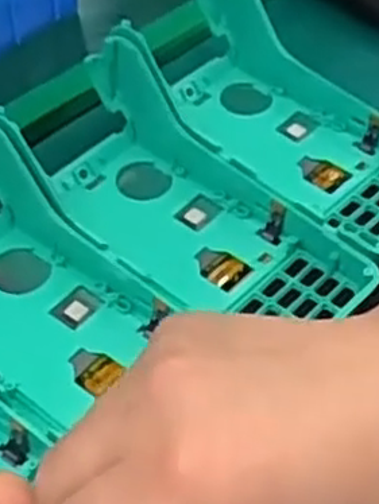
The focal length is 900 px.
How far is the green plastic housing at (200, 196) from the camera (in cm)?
38.9
